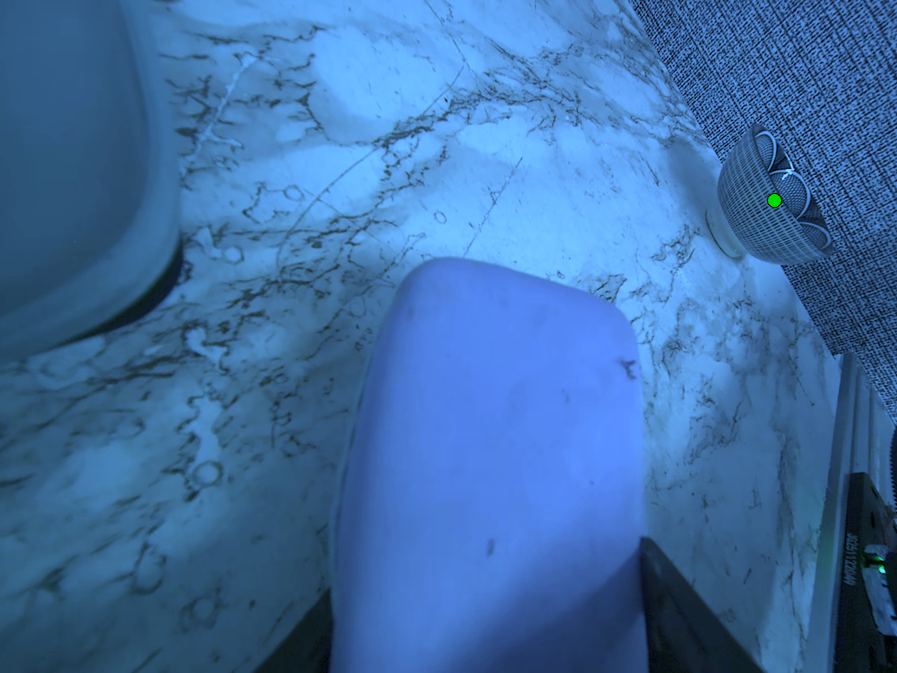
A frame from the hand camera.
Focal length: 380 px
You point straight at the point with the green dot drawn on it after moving 20cm right and 5cm up.
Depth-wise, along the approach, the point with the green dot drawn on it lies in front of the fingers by 23cm.
